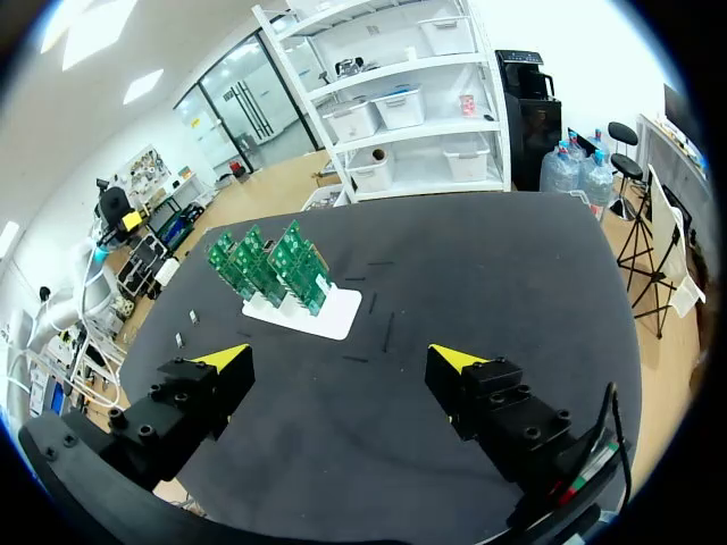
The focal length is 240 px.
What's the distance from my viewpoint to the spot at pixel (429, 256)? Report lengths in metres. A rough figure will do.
0.35 metres.

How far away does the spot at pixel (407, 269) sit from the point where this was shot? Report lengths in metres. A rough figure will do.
0.35 metres.

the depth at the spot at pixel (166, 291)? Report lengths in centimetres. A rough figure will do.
64 centimetres.

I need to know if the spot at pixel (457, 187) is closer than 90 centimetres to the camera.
No.

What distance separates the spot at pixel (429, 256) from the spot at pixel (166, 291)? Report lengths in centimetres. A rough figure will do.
80 centimetres.

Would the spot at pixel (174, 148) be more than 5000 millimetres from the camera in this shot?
No.

